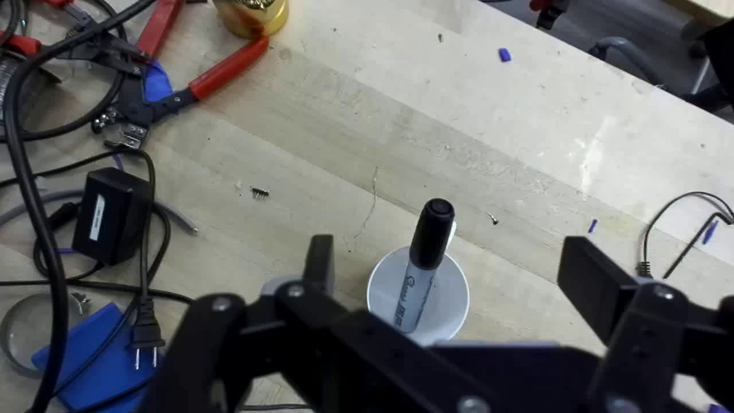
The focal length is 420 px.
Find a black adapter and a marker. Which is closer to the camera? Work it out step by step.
Black adapter: pixel (118, 194), depth ≈ 32.3 cm
Marker: pixel (432, 234), depth ≈ 26.0 cm
Comparison: 26.0 < 32.3
Closer to the camera: marker
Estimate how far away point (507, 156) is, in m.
0.401
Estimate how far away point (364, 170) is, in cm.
39.0
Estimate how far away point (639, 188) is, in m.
0.405
